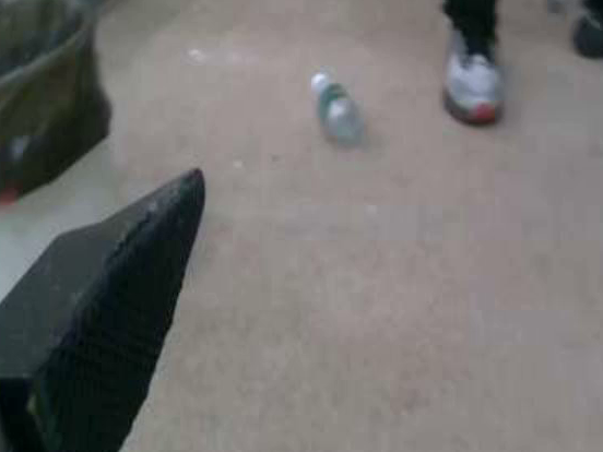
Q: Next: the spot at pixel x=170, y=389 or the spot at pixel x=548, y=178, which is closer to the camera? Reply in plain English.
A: That's the spot at pixel x=170, y=389.
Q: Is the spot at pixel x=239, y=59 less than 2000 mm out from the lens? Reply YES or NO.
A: YES
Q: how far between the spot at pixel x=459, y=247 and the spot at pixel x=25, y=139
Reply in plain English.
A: roughly 516 mm
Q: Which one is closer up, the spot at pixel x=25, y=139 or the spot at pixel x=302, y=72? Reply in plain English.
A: That would be the spot at pixel x=25, y=139.
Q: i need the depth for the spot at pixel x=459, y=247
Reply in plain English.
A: The spot at pixel x=459, y=247 sits about 722 mm away.
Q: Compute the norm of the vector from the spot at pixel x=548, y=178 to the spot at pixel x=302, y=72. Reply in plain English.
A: That's roughly 554 mm.
